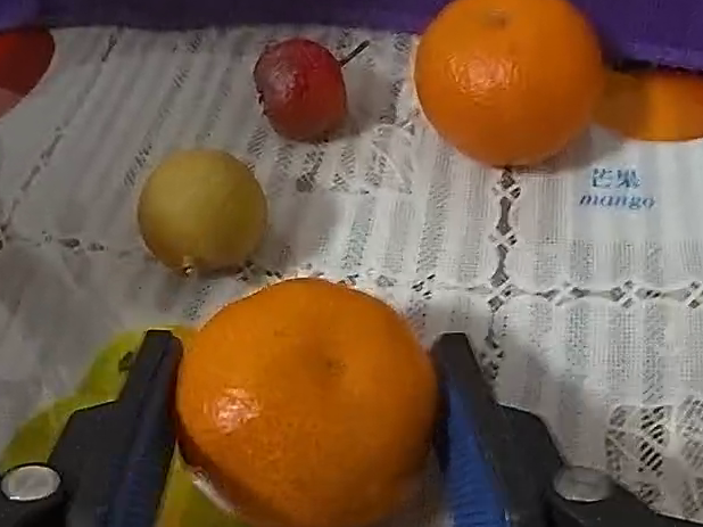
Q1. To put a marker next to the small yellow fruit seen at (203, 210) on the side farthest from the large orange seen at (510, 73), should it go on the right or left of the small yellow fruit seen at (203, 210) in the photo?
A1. Left.

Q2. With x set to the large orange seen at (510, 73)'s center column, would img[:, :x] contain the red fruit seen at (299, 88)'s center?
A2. Yes.

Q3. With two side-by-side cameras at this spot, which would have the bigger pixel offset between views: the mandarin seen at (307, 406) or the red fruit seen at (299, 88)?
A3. The mandarin.

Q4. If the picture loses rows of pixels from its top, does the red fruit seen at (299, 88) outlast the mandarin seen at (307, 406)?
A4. No.

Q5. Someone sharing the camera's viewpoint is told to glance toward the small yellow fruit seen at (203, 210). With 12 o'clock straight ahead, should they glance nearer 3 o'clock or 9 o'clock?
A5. 9 o'clock.

